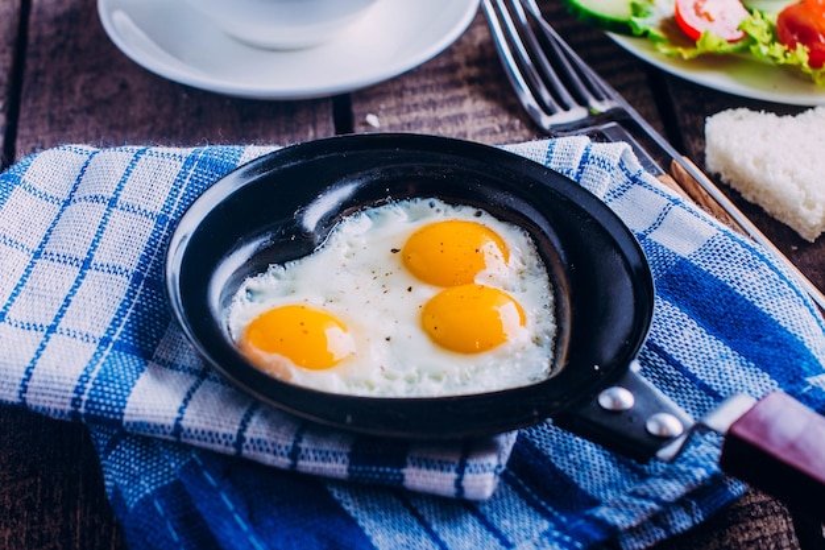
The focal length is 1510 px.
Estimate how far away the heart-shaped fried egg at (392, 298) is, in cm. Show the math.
Edges: (232, 298), (553, 298)
True size ≈ 11.1 cm
Size in the image = 553 - 232 = 321 px
Depth = focal length * true size / size in the image = 1510 * 11.1 / 321 = 52.2 cm
